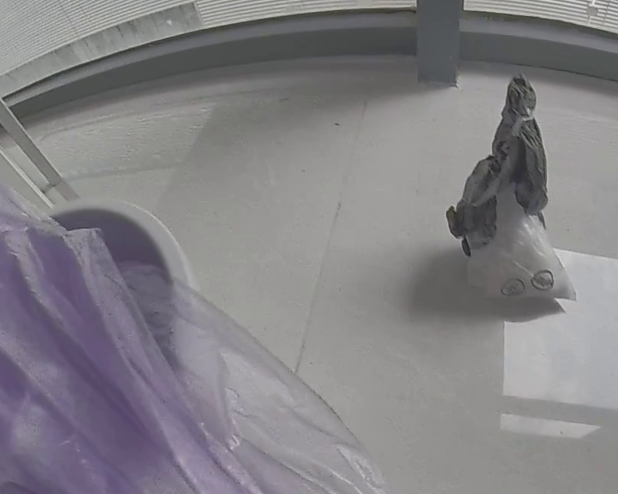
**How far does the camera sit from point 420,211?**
About 18.5 inches.

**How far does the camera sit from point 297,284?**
About 17.4 inches.

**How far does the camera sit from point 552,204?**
About 17.3 inches.

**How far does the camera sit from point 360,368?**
About 14.3 inches.

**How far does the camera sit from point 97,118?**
About 33.7 inches.

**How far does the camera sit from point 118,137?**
About 30.2 inches.

